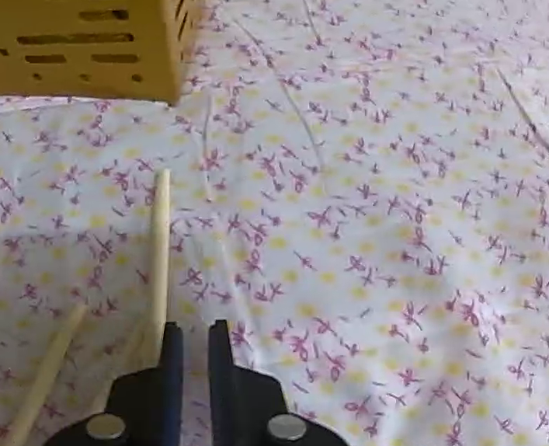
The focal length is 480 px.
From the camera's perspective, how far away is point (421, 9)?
22.1 centimetres

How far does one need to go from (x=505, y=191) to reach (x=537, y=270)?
3.3 centimetres

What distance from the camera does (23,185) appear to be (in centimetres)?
16.4

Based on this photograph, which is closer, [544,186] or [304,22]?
[544,186]

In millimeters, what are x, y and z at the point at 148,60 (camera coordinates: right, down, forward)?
(-46, -62, 169)

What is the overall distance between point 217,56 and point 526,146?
5.48 inches

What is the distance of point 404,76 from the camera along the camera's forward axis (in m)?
0.20

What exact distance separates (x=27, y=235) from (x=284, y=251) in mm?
91

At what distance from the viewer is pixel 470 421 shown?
13.2cm

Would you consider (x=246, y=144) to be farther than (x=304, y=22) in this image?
No

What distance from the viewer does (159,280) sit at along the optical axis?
15.0 centimetres

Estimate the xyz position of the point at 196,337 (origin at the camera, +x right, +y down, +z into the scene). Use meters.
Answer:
(-0.023, 0.035, 0.142)

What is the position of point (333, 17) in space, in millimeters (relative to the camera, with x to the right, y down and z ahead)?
(31, -98, 215)

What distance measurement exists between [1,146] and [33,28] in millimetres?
51

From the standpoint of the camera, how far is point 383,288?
15.2 centimetres

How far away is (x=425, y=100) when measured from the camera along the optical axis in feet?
0.63

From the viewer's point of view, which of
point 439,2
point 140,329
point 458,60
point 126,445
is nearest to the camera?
point 126,445

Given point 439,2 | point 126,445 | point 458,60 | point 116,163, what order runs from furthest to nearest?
1. point 439,2
2. point 458,60
3. point 116,163
4. point 126,445

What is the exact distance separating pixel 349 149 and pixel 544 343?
101mm

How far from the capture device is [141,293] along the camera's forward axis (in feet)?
0.48

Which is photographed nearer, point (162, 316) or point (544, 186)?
point (162, 316)

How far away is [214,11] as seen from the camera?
0.703 ft

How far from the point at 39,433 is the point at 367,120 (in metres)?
0.16
